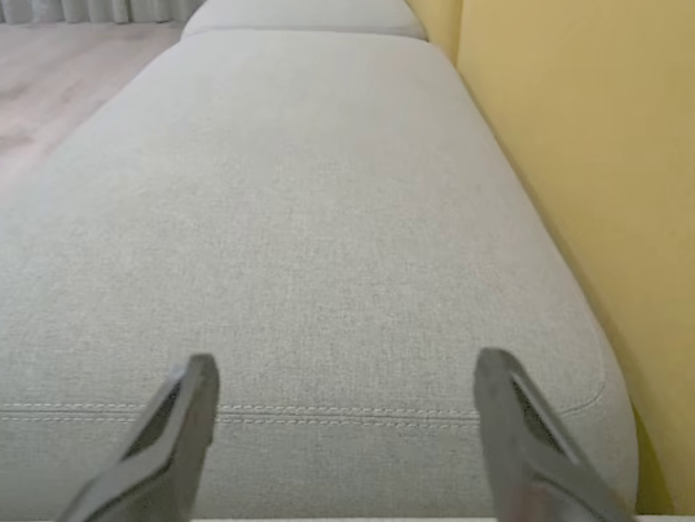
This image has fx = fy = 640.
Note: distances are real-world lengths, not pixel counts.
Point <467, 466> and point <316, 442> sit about 94 mm from each other.
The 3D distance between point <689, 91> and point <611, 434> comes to 247 mm.
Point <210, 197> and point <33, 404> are 244 mm apart.
